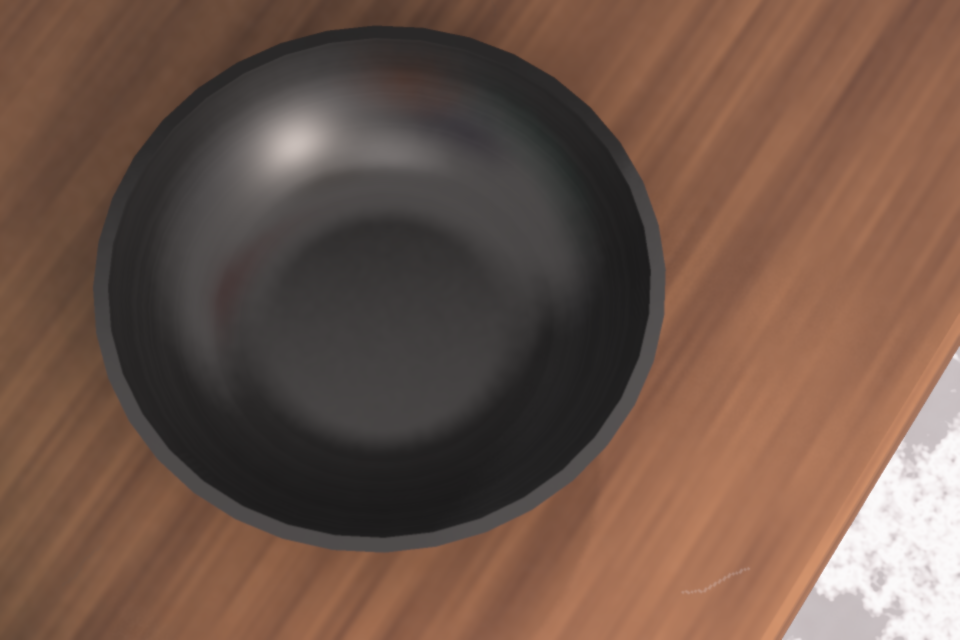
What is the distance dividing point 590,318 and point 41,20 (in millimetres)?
144

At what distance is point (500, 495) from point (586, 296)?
50mm

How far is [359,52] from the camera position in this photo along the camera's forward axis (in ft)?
1.884

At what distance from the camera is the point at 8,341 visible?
0.578 metres

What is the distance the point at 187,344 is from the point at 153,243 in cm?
2.2

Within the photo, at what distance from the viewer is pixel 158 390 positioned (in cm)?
55.3

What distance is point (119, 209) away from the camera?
21.96 inches

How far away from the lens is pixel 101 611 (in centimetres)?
55.5

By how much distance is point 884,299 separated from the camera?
0.580 m

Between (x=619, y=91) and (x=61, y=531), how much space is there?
15.4 cm

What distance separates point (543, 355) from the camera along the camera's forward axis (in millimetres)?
569

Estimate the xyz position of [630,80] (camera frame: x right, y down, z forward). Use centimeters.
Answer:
(3.3, -5.3, 60.0)

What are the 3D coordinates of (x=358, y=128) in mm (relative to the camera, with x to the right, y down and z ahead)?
(-26, -41, 583)

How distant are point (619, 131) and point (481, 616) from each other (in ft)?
0.372

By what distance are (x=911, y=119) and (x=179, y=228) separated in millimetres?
161

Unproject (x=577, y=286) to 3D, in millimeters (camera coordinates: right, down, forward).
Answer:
(20, -7, 570)

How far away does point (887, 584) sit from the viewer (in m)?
1.368

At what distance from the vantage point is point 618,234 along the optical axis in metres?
0.563
